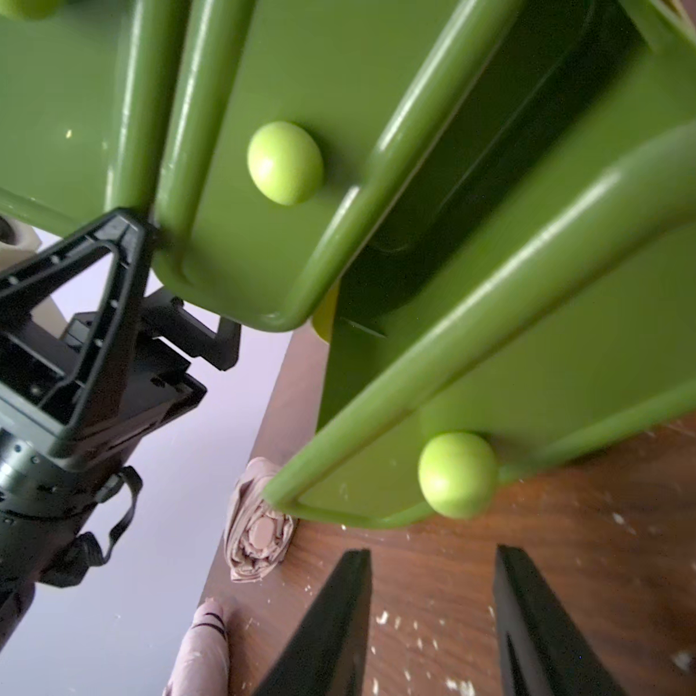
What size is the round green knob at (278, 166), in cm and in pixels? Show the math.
Actual span ≈ 2.4 cm
Endpoints: (254, 182), (315, 142)
Apparent span = √((315 − 254)² + (182 − 142)²) = 73 px
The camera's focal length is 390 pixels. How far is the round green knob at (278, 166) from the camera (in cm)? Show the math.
Distance = focal length × actual span / apparent span = 390 × 2.4 / 73 = 12.8 cm
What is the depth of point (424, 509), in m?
0.152
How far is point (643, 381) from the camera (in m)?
0.093
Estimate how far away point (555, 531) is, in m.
0.126
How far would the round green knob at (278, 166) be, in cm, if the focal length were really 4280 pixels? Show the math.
Distance = focal length × actual span / apparent span = 4280 × 2.4 / 73 = 140.7 cm
